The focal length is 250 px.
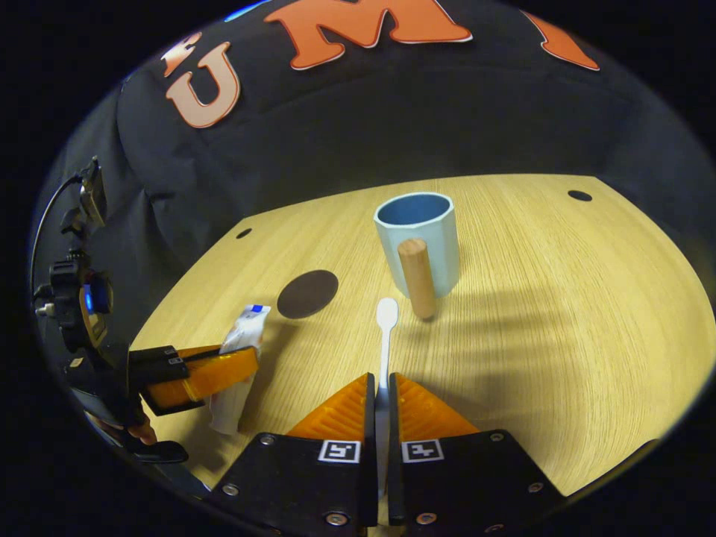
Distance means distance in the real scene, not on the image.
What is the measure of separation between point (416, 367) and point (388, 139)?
0.519 meters

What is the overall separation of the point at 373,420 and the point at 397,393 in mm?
29

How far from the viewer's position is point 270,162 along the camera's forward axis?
592 mm

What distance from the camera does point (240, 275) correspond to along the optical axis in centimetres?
44.7

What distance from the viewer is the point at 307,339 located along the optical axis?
0.829 feet

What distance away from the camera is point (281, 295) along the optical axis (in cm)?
33.6

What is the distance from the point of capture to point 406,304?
247mm

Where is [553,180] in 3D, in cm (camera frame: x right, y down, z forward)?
(43.7, -23.7, 37.3)

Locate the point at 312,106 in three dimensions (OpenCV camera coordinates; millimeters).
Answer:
(-114, -425, 425)

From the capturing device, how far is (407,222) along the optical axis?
24.8cm

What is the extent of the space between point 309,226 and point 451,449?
51.6 cm

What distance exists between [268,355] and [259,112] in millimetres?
619

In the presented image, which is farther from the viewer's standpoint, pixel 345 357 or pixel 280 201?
pixel 280 201

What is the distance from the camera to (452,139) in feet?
1.400

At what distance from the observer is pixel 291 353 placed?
24.2cm

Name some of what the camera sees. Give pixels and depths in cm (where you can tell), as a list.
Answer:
- pale blue cup (424, 232): 18.2 cm
- white toothbrush (386, 332)
- toothpaste tube (230, 402): 16.6 cm
- wooden handle (417, 277): 17.1 cm

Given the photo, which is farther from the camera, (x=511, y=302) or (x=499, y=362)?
(x=511, y=302)

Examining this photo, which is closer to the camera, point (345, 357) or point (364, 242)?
point (345, 357)
